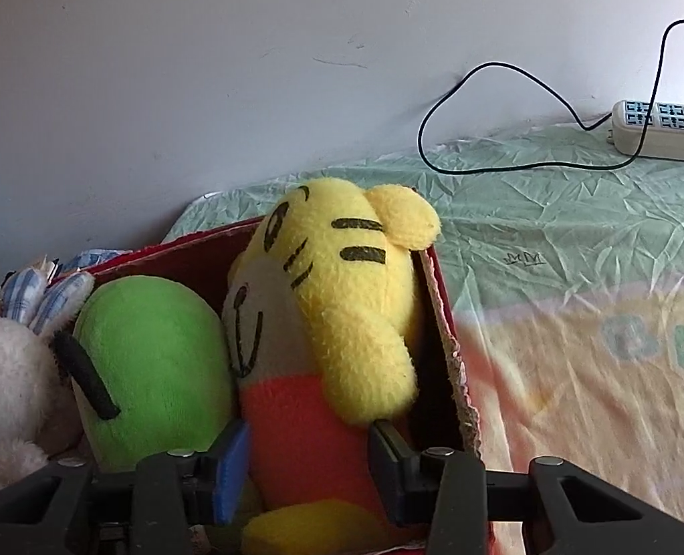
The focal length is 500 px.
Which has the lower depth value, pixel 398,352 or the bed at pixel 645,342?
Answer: Pixel 398,352.
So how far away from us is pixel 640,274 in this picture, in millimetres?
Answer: 333 mm.
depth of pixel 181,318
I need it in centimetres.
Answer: 19.3 cm.
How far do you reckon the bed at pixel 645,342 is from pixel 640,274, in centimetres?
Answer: 7.2 cm.
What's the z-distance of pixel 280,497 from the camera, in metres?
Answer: 0.163 m.
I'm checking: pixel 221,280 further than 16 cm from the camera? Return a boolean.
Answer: True
